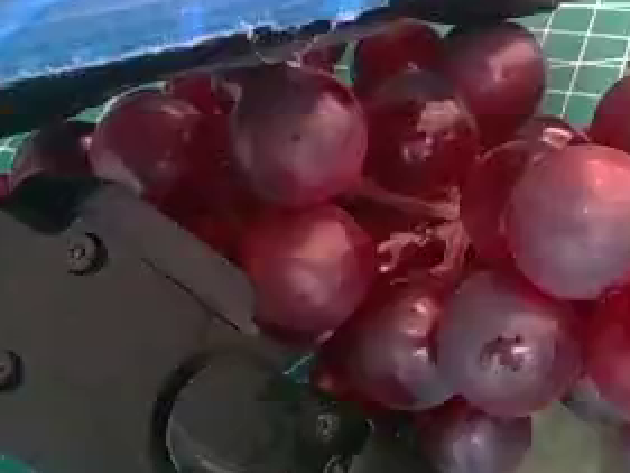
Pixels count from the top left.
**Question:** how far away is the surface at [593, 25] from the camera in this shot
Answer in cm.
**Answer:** 19.5 centimetres.

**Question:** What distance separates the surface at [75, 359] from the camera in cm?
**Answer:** 8.1 centimetres.

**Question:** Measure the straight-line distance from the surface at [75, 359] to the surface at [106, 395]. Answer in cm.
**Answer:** 0.5 centimetres.

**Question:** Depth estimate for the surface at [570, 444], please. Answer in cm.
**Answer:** 12.2 centimetres.

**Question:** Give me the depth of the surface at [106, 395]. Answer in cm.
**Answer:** 8.3 centimetres.

